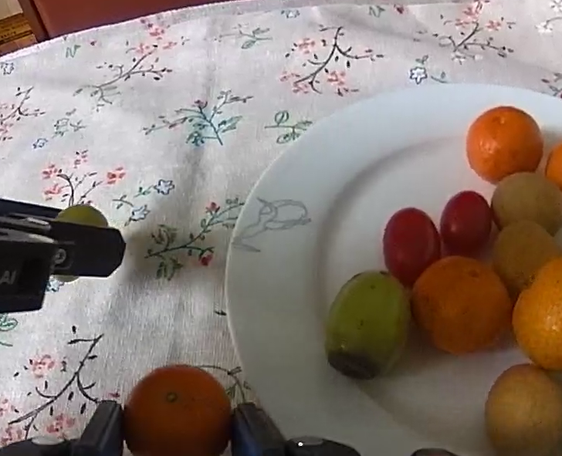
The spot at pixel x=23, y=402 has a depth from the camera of 7.5 inches.
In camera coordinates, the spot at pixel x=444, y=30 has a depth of 12.6 inches.
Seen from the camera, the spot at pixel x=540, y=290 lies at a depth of 6.1 inches.
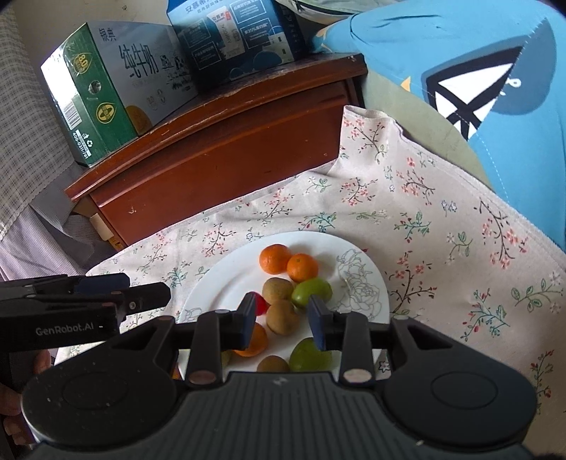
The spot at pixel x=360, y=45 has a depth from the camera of 9.6 inches.
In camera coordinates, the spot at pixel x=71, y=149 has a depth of 22.4 inches.
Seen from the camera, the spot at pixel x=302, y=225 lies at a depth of 12.2 inches.
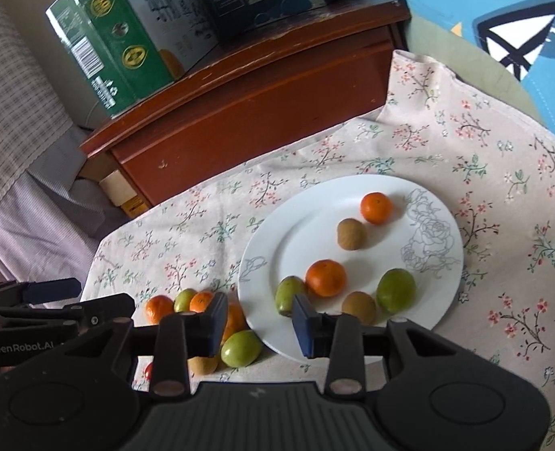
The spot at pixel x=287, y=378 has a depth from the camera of 8.1 inches.
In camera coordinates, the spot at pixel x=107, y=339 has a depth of 2.9 inches.
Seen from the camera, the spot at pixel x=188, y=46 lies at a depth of 15.1 inches.
